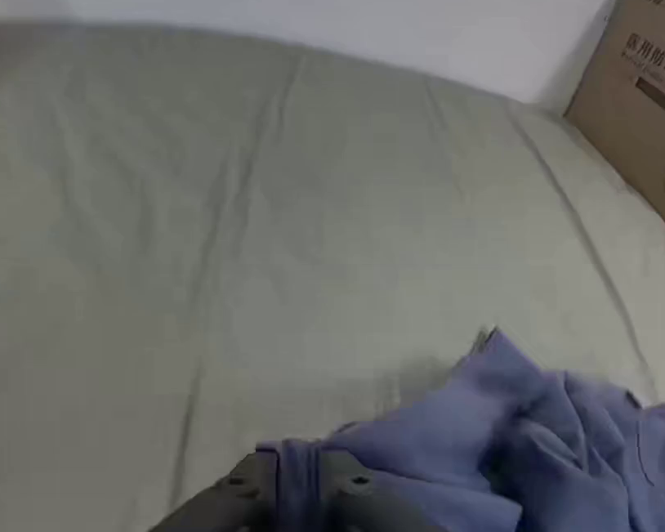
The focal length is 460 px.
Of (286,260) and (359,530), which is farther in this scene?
(286,260)

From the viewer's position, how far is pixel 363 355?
367 millimetres

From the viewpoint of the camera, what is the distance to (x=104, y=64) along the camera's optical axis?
0.649 meters

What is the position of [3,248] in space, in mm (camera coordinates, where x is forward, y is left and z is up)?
(338, 285, 15)

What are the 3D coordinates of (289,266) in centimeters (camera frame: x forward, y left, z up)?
(41.7, 3.8, -0.1)

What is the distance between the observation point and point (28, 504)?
0.697ft

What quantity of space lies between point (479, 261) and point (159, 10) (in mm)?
825

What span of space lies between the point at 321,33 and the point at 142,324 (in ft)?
2.771

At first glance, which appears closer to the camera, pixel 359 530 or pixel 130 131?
pixel 359 530

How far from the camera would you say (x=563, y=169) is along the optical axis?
825 mm

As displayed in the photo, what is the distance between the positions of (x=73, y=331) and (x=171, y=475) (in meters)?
0.133

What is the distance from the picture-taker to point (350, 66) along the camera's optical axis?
90.7 cm

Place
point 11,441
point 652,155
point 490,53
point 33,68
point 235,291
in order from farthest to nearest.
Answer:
point 490,53
point 652,155
point 33,68
point 235,291
point 11,441

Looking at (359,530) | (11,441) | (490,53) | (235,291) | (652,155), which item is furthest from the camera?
(490,53)

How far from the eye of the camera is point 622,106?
3.204 feet

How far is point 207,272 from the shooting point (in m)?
0.387

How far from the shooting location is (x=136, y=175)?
1.497 feet

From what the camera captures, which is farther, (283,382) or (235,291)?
(235,291)

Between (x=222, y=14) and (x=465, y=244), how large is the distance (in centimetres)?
73.3

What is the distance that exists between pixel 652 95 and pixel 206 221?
1047 millimetres

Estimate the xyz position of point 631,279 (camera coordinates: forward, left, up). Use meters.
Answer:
(0.594, -0.437, -0.020)

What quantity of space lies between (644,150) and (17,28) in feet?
4.596

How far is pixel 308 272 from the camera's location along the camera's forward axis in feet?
1.377
